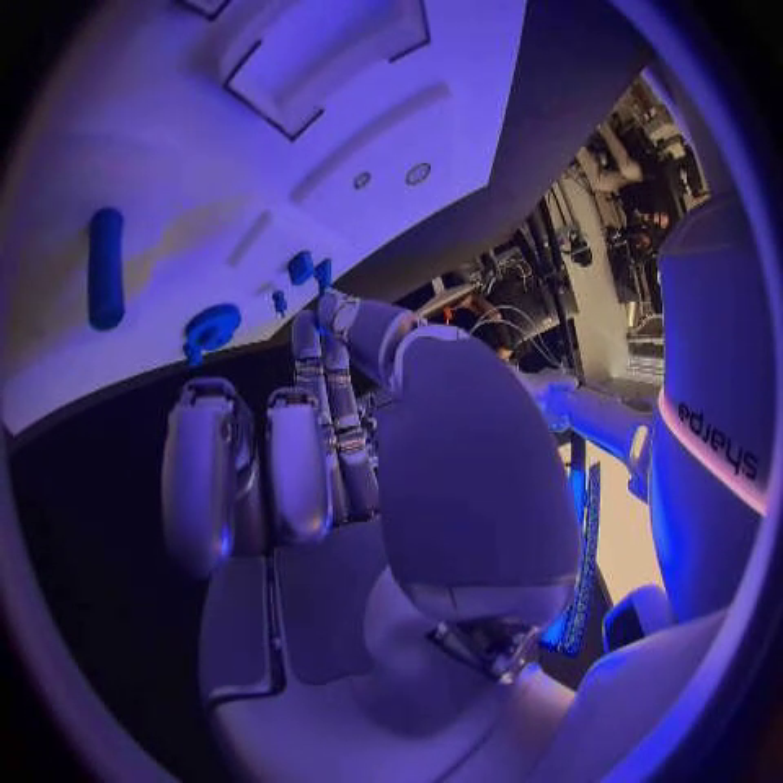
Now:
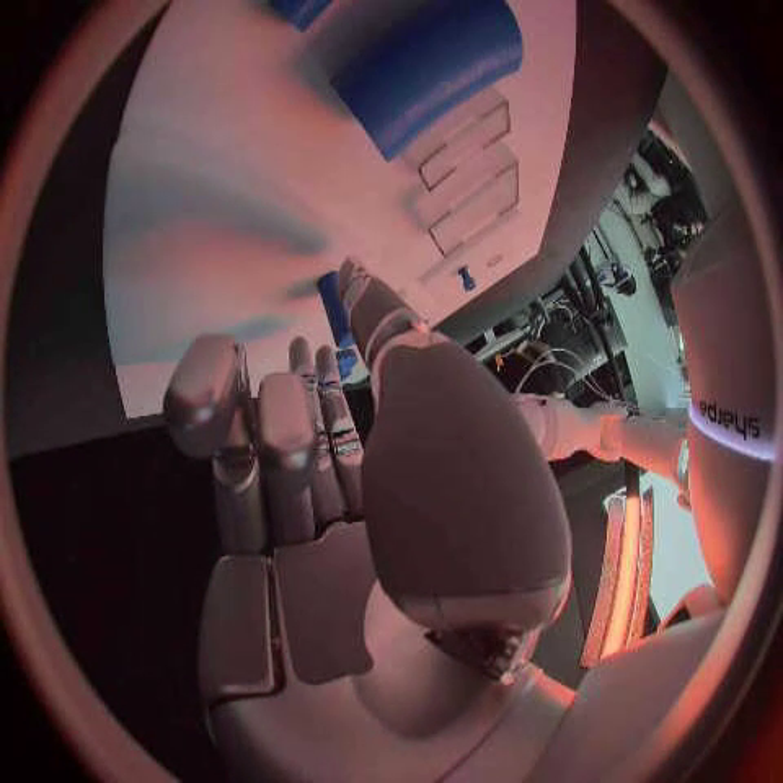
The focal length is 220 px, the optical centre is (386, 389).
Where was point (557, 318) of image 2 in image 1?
[509, 276]
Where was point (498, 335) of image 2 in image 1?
[447, 286]
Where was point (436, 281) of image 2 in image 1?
[323, 201]
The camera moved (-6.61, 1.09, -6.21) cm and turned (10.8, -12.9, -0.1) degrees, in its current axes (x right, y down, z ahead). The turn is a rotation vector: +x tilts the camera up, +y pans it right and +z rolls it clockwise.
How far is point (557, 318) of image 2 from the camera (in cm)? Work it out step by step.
In image 1: (509, 276)
Lens distortion: too large to triangulate
Depth ≈ 111.7 cm
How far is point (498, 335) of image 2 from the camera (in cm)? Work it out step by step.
In image 1: (447, 286)
Lens distortion: too large to triangulate
Depth ≈ 155.5 cm
